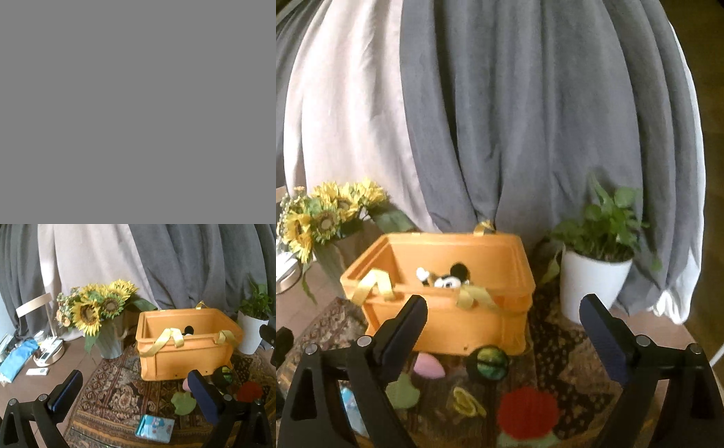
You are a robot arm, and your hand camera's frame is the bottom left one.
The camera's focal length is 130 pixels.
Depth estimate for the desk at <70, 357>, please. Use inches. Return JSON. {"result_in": 19.8}
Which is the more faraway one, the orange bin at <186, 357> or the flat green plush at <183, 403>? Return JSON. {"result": "orange bin"}
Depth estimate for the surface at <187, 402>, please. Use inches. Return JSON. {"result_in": 9.6}
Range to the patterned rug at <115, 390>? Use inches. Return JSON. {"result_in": 13.1}
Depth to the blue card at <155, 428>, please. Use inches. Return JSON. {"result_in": 8.1}
